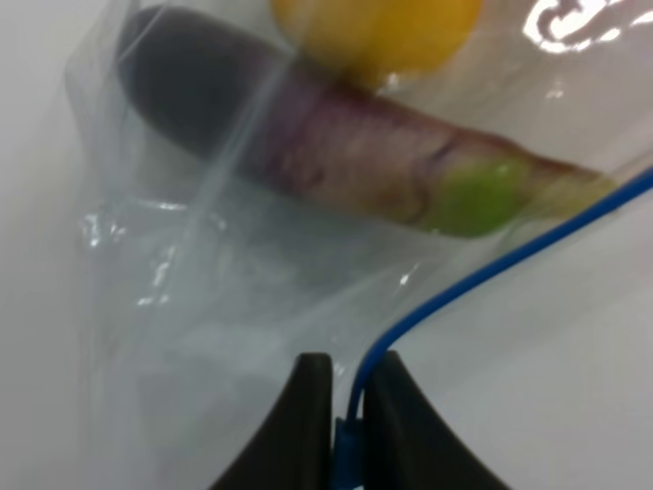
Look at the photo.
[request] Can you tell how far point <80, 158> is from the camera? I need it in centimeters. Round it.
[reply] 25
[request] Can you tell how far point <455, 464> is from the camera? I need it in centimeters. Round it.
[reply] 8
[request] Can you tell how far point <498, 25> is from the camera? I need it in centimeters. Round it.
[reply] 20
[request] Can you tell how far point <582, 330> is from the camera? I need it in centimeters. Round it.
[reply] 17
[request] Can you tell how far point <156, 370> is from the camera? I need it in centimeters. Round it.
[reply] 23
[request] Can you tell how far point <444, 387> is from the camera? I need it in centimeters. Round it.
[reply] 18
